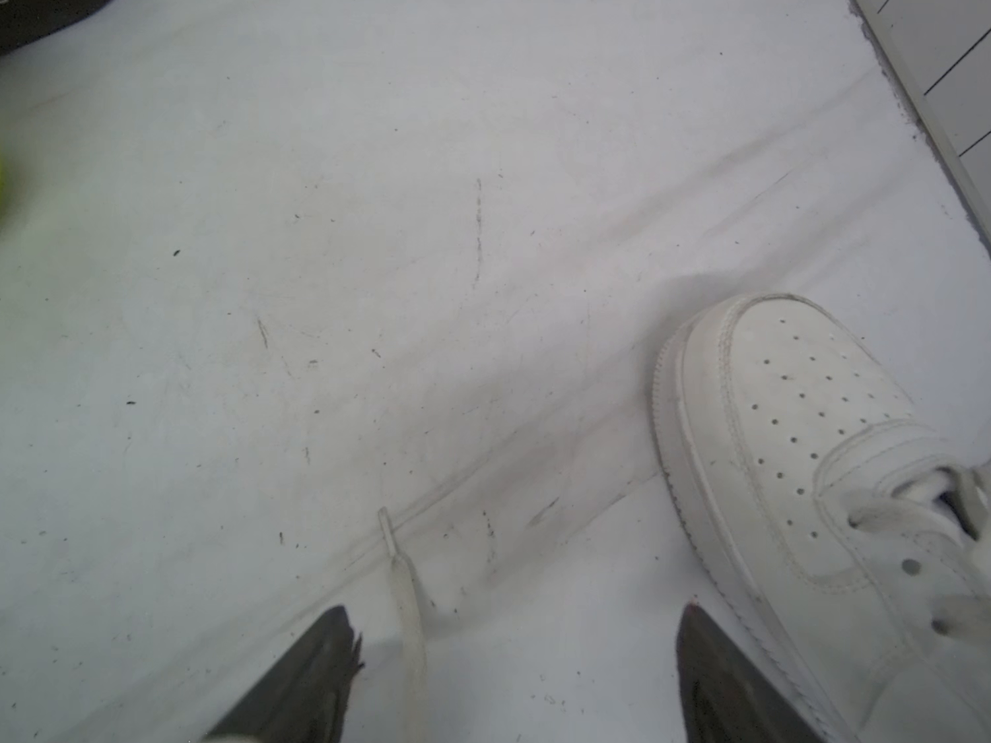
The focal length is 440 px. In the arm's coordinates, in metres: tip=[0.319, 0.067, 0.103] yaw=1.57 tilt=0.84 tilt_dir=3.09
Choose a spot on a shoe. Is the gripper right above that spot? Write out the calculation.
Shoe: pixel (848, 533)
Spot straight below the gripper: (506, 601)
Gap right in the image: about 0.098 m
Gap up in the image: about 0.021 m
Image right, in the arm's axes = (cos(yaw), sin(yaw)) = (cos(1.57), sin(1.57)) = (0.001, 1.000)
Image up, in the arm's axes = (-sin(yaw), cos(yaw)) = (-1.000, 0.001)
Move = gap right * image right + gap up * image up = 0.098 * (0.001, 1.000) + 0.021 * (-1.000, 0.001) = (-0.021, 0.098) m
Goal = tip + move = (0.319, 0.067) + (-0.021, 0.098) = (0.298, 0.165) m
Length of the move = sqrt((-0.021)^2 + 0.098^2) = 0.100 m
Lined up (within 0.02 m)? 0.100 >= 0.02, so no
